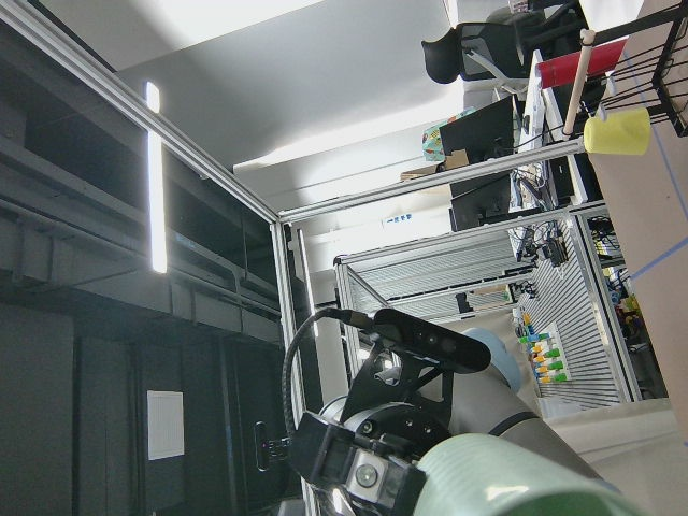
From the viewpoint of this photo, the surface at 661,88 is 86.5 cm away.
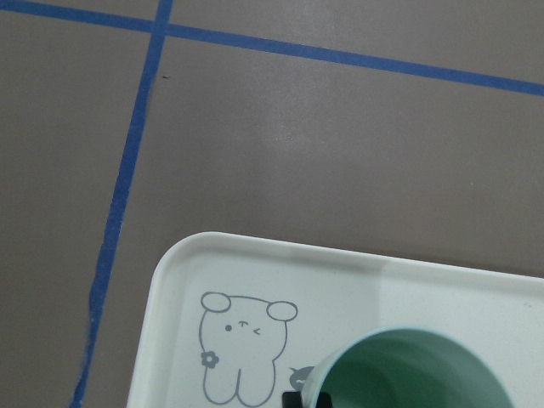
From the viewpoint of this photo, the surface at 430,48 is 30.3 cm away.
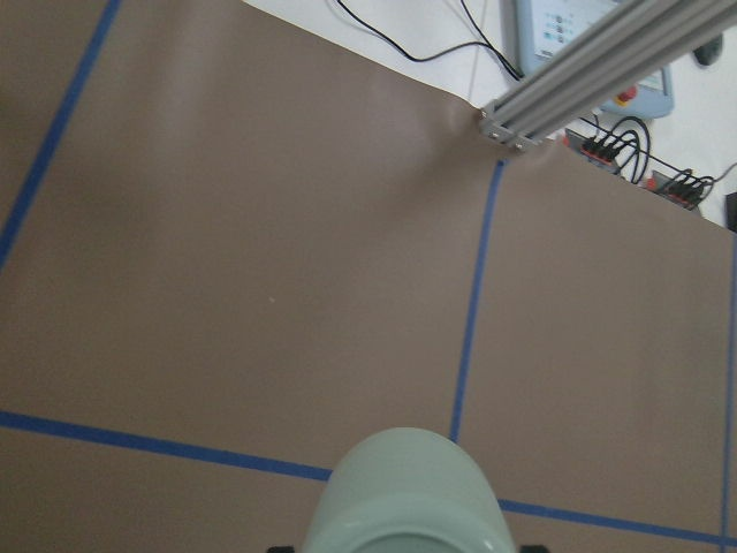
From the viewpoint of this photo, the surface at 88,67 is 43.0 cm away.
